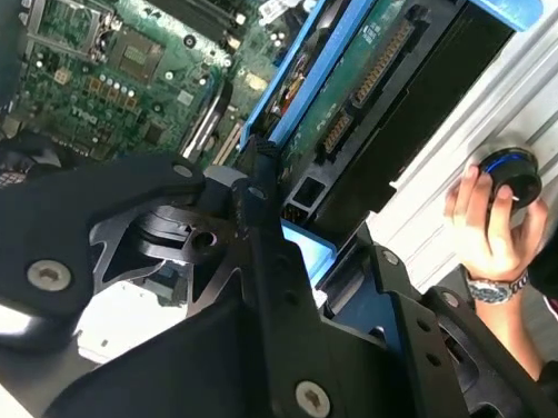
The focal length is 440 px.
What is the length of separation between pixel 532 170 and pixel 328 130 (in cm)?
40.3

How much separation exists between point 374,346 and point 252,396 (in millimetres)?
34

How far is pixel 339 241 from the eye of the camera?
13.3 cm

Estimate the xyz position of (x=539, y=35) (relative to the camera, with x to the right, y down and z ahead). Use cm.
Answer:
(24.4, -16.3, 41.3)

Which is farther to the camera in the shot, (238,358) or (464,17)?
(464,17)

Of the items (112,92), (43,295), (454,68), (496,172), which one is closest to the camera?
(43,295)

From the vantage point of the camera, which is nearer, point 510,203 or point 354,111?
point 354,111

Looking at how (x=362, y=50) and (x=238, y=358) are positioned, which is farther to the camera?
(x=362, y=50)

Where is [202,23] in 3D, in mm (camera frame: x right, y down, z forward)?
(-67, -162, 384)

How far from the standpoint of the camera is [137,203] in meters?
0.092

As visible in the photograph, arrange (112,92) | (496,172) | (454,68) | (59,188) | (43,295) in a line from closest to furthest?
(43,295) < (59,188) < (454,68) < (112,92) < (496,172)

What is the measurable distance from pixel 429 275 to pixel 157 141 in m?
0.382

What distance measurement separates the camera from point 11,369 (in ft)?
0.200

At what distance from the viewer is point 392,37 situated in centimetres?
10.8

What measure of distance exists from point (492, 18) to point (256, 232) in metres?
0.072

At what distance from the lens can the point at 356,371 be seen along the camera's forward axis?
8.1 centimetres

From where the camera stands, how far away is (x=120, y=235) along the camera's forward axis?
0.096m

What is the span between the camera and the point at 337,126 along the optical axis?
0.118 metres

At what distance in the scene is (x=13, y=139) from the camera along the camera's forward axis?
1.251 ft

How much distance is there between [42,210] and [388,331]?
7.2 cm

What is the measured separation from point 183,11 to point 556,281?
77.5 centimetres

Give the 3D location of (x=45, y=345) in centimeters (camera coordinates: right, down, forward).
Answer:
(-3.5, 2.0, 6.4)

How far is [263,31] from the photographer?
394 millimetres
